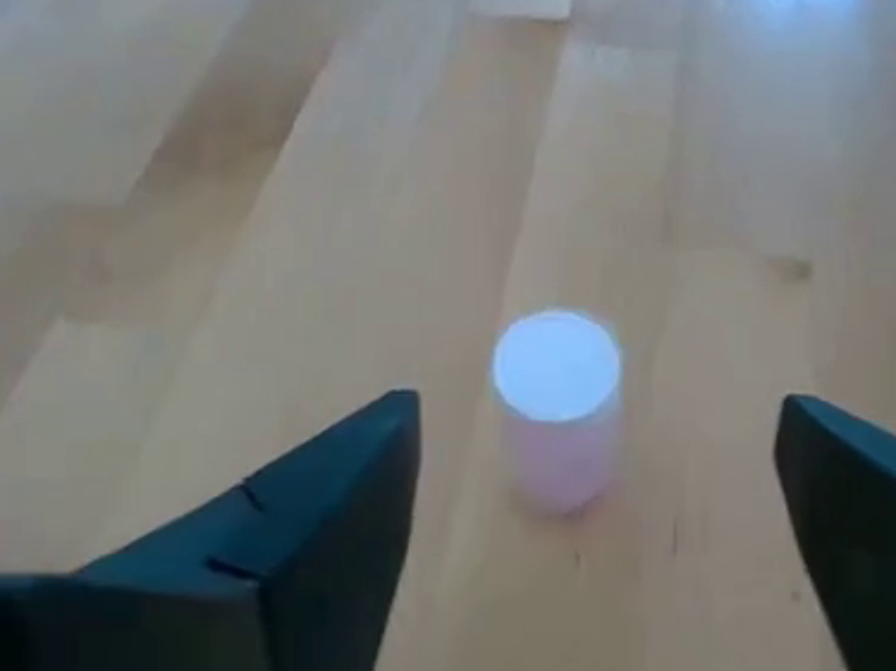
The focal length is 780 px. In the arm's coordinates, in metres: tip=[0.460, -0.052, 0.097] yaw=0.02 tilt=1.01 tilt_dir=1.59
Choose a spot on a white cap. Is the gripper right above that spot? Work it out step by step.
White cap: at (555, 414)
Where the gripper would land: (579, 632)
Offset right in the picture ≈ -0.005 m
Offset up in the picture ≈ 0.025 m
Picture right, in the arm's axes = (cos(yaw), sin(yaw)) = (cos(0.02), sin(0.02)) = (1.000, 0.020)
Picture up, in the arm's axes = (-sin(yaw), cos(yaw)) = (-0.020, 1.000)
Move = offset right * picture right + offset up * picture up = -0.005 * (1.000, 0.020) + 0.025 * (-0.020, 1.000) = (-0.005, 0.025) m
Target = tip + move = (0.460, -0.052) + (-0.005, 0.025) = (0.455, -0.027) m
Length of the move = sqrt((-0.005)^2 + 0.025^2) = 0.025 m
Lined up (within 0.02 m)? 0.025 >= 0.02, so no
